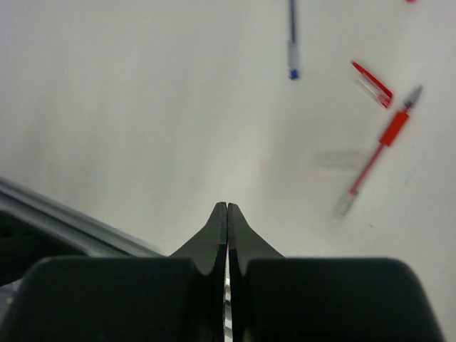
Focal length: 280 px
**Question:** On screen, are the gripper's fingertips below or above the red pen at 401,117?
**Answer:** below

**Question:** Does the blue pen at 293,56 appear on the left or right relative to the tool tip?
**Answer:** right

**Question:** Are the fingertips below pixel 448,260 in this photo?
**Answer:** no

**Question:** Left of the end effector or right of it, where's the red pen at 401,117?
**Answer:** right

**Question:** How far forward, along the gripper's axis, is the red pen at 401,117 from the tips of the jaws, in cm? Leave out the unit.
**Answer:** 10.4

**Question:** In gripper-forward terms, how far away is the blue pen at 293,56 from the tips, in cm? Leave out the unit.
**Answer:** 17.5

